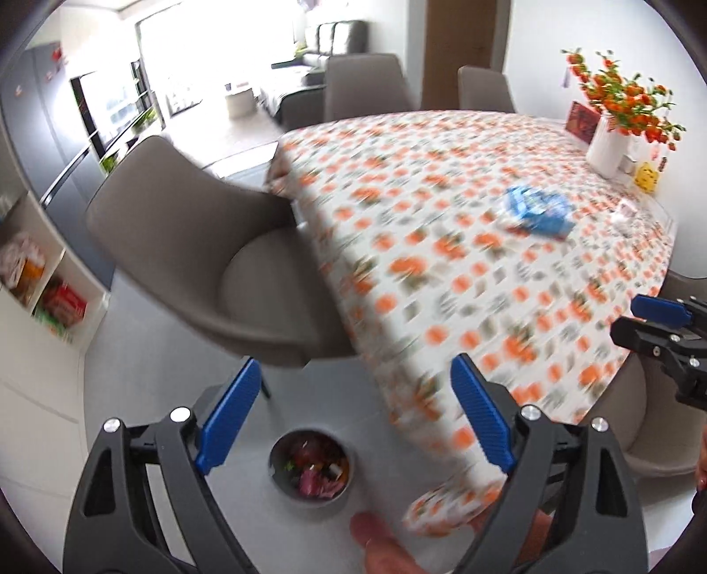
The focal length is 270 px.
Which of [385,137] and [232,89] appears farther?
[232,89]

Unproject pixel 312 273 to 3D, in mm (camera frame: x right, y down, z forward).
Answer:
(-111, -33, 701)

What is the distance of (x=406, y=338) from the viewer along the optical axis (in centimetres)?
27.8

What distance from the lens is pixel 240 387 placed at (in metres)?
0.091

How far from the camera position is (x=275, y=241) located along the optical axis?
30.53 inches

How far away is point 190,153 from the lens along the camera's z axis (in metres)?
2.284

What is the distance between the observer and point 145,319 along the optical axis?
1137mm

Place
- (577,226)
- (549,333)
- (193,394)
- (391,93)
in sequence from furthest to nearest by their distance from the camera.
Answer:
1. (391,93)
2. (193,394)
3. (577,226)
4. (549,333)

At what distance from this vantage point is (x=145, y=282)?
0.356m

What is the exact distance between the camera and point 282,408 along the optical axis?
3.004ft

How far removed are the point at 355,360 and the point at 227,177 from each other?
182.0 centimetres

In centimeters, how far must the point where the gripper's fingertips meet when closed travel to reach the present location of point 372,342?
22.7

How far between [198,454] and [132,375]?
1430 mm

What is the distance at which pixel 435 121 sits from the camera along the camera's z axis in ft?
2.096

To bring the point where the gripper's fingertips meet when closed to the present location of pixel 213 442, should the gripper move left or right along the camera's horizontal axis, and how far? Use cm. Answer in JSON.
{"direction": "left", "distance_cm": 4.3}

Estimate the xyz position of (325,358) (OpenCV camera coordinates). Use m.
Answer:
(-0.068, 0.163, 0.602)

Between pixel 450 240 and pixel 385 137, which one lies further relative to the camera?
pixel 385 137

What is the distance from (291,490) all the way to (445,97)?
309.9 cm

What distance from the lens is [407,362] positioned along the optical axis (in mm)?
267

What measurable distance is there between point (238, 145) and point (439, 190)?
2518 mm

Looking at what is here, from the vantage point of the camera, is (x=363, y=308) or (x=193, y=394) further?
(x=193, y=394)

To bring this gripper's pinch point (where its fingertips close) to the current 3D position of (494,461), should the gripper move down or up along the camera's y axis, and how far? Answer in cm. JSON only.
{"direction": "down", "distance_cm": 1.9}

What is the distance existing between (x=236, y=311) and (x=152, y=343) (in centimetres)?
86.0

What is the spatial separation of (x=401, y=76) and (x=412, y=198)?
1.105 meters

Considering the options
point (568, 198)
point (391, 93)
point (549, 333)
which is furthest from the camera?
point (391, 93)

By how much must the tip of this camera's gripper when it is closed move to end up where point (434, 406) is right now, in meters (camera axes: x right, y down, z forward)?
(0.076, 0.081, 0.107)

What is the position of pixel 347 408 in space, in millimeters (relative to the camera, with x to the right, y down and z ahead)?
(-29, 444, 918)
